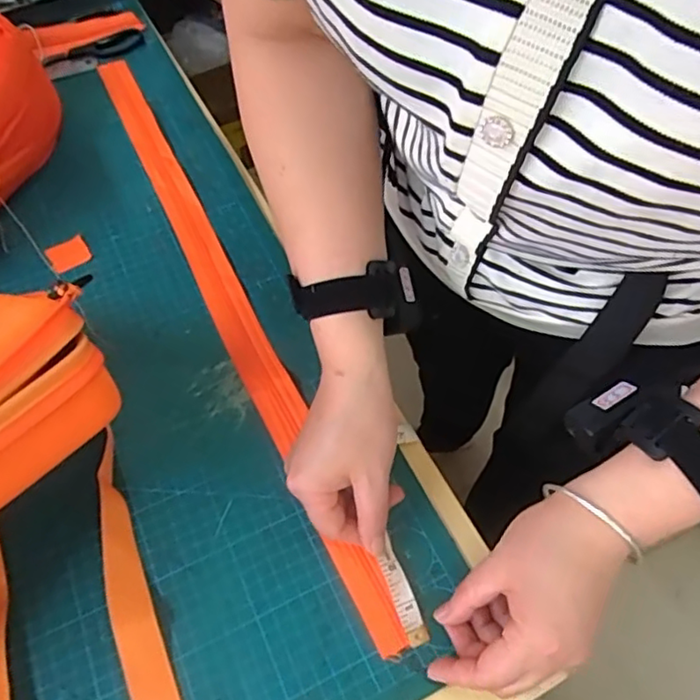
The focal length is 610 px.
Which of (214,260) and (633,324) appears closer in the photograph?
(633,324)

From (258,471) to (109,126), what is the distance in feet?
1.43

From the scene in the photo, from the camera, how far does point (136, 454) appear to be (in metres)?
0.45

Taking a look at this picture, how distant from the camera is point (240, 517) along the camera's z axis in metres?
0.42

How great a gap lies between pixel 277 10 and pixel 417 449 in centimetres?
29.3

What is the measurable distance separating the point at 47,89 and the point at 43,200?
4.95 inches

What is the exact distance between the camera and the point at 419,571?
15.65 inches

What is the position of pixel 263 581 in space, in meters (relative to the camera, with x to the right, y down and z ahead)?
(-0.056, 0.150, 0.397)

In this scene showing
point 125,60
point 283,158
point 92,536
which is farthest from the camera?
point 125,60

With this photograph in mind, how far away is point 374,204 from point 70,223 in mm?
341

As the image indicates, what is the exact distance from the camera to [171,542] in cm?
41.1

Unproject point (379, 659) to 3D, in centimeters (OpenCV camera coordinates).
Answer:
(1.8, 18.6, 36.8)

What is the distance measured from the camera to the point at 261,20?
0.34 m

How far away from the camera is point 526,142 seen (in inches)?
9.05

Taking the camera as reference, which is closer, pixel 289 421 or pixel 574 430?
pixel 574 430

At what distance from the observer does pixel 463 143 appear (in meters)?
0.24

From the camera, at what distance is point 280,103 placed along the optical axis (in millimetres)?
354

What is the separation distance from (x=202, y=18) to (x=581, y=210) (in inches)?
59.86

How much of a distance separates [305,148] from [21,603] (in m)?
0.34

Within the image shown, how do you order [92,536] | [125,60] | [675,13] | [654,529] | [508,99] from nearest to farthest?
[675,13], [508,99], [654,529], [92,536], [125,60]

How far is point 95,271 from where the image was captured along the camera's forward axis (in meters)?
0.54

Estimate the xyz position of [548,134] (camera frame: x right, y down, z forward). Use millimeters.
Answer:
(73, -79, 224)

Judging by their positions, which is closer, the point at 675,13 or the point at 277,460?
the point at 675,13
